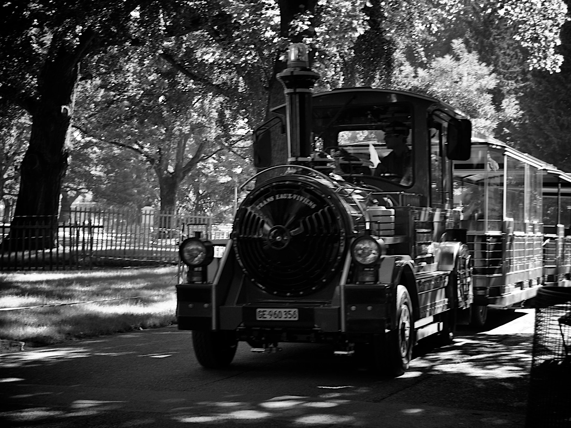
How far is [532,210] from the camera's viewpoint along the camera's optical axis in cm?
1541

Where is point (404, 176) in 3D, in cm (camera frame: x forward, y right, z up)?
(915, 134, 42)

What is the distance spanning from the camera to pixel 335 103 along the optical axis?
9.37m

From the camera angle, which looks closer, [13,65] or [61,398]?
[61,398]

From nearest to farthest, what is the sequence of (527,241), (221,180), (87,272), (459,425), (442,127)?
(459,425) < (442,127) < (527,241) < (87,272) < (221,180)

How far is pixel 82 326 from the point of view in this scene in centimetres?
1139

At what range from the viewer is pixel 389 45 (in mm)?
23672

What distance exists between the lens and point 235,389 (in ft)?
23.5

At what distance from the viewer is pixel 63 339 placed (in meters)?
10.5

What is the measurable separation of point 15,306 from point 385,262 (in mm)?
7372

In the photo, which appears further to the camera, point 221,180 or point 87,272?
point 221,180

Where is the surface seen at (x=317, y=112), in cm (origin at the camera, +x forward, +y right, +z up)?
(944, 37, 118)

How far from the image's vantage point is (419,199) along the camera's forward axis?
9140 millimetres

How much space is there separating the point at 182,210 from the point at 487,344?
2062 inches

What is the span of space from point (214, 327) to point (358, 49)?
17013 millimetres

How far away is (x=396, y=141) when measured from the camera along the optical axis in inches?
363

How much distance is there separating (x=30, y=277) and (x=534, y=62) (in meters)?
15.6

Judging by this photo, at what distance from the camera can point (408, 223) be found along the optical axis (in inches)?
337

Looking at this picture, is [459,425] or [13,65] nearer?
[459,425]

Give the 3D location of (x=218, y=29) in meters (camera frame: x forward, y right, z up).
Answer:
(22.31, -1.84, 5.07)

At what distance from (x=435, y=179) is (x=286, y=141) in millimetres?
2747

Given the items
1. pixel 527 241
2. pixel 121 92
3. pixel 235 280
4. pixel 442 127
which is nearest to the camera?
pixel 235 280

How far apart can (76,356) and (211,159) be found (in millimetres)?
41283
